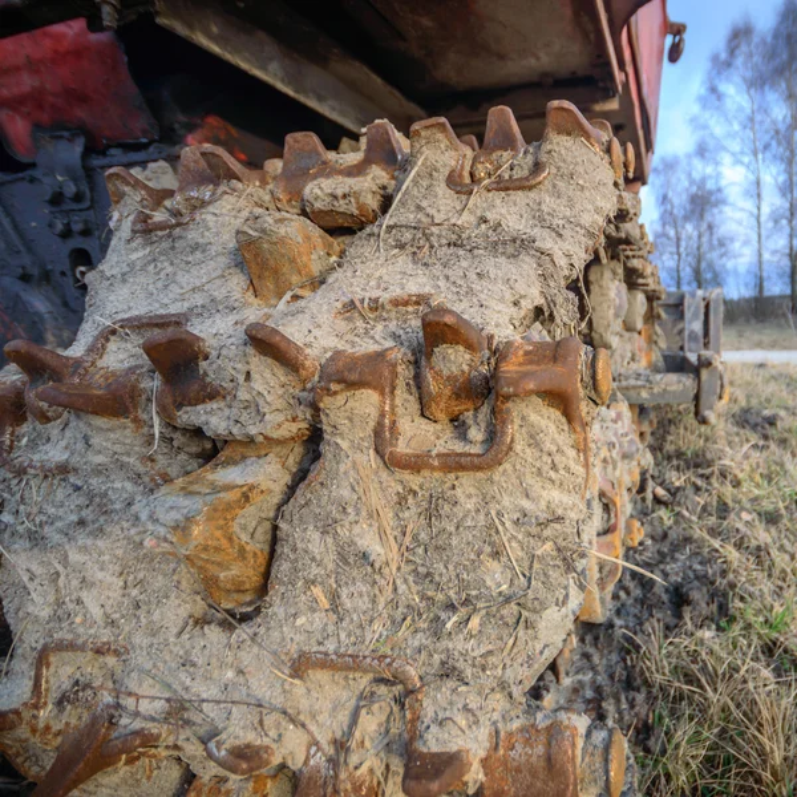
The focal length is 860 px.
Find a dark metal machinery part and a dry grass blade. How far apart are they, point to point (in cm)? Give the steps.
Dark metal machinery part: at (686, 356), depth: about 155.8 cm
Dry grass blade: at (380, 520), depth: about 58.2 cm
Offset across the image: about 55.8 cm
Depth offset = 155.8 - 58.2 = 97.6 cm
Distance = sqrt(offset across the image^2 + depth offset^2) = sqrt(55.8^2 + 97.6^2) = 112.4 cm
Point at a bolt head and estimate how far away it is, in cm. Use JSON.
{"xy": [602, 375], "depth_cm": 55.4}
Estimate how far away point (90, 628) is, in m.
0.625
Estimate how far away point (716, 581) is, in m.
0.908
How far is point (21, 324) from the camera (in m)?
1.102
